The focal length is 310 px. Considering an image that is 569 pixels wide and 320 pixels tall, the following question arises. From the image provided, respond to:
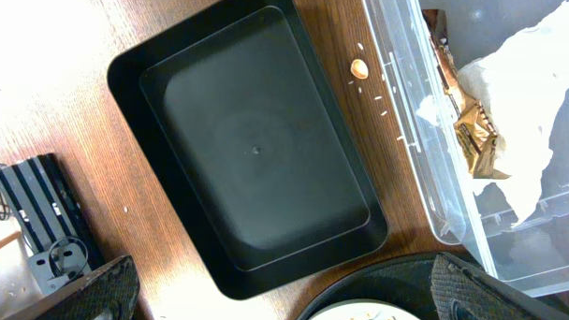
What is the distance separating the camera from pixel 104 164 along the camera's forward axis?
341mm

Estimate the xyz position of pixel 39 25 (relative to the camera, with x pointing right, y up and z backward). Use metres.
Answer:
(-0.255, 0.140, -0.318)

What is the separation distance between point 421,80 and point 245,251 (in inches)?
9.99

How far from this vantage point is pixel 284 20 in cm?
29.8

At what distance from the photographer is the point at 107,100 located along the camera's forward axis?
0.33 m

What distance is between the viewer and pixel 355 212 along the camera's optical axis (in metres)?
0.33

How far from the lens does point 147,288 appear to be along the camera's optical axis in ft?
1.21

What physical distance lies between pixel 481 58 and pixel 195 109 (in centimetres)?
28.7

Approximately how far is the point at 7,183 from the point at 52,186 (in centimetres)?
5.0

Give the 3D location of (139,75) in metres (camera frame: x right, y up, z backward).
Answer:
(-0.150, 0.088, -0.316)

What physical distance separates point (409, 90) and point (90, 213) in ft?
1.24

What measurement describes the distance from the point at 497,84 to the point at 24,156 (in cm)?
50.2

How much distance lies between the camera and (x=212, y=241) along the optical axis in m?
0.34

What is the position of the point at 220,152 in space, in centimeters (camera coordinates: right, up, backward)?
(-6.9, 0.8, -32.8)

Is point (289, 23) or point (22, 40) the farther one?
point (22, 40)

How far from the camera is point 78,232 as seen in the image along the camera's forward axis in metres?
0.34

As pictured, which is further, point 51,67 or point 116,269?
point 51,67

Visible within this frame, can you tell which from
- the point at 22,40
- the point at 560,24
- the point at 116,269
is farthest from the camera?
the point at 22,40

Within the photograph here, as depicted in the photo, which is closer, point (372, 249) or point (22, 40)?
point (372, 249)

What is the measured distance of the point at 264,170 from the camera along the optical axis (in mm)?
329

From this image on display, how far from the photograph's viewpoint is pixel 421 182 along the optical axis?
319mm

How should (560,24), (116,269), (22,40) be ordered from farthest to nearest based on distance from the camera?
(22,40), (560,24), (116,269)

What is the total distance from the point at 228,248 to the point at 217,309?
0.08m
